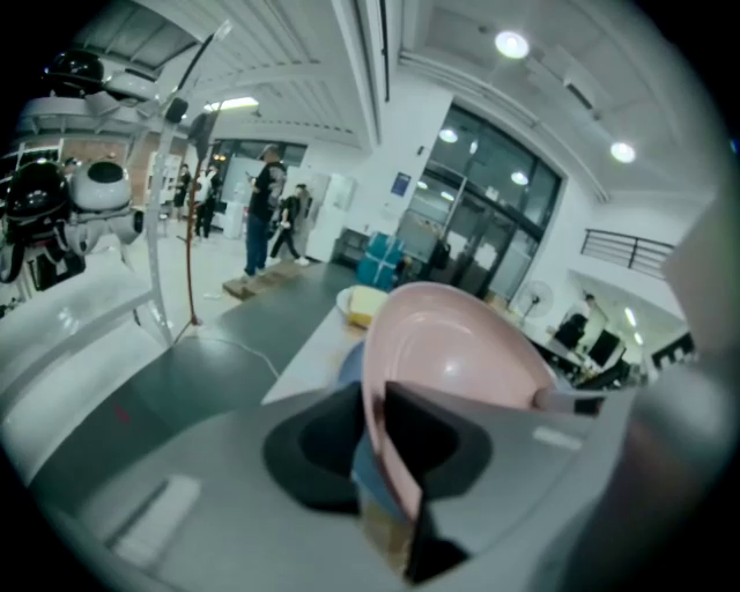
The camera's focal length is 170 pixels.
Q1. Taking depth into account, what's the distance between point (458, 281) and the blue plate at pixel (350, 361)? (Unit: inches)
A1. 164.4 inches

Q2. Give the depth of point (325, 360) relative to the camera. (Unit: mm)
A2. 205 millimetres

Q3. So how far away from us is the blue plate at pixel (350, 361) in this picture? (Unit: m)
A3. 0.174 metres

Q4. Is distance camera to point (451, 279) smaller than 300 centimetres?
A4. No

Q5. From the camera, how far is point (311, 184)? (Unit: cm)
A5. 274.1 centimetres

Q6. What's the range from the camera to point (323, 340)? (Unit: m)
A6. 0.236 metres

